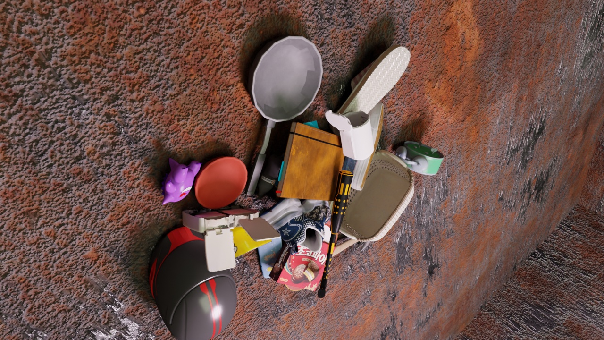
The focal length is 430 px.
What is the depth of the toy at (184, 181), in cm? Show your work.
Opposite edges: (174, 159), (163, 204)
Physical size ≈ 8.9 cm
Apparent size = √((174 − 163)² + (204 − 159)²) = 46 px
Depth = focal length × physical size ÷ apparent size = 430 × 8.9 ÷ 46 = 83.2 cm
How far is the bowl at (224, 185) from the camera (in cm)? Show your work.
Opposite edges: (194, 182), (246, 182)
Physical size ≈ 10.8 cm
Apparent size = 246 − 194 = 52 px
Depth = focal length × physical size ÷ apparent size = 430 × 10.8 ÷ 52 = 89.3 cm
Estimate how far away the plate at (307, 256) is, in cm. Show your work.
Opposite edges: (329, 220), (302, 289)
Physical size ≈ 20.8 cm
Apparent size = √((329 − 302)² + (289 − 220)²) = 74 px
Depth = focal length × physical size ÷ apparent size = 430 × 20.8 ÷ 74 = 120.9 cm
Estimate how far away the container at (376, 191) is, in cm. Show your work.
Opposite edges: (402, 161), (350, 238)
Physical size ≈ 25.5 cm
Apparent size = √((402 − 350)² + (238 − 161)²) = 93 px
Depth = focal length × physical size ÷ apparent size = 430 × 25.5 ÷ 93 = 117.9 cm
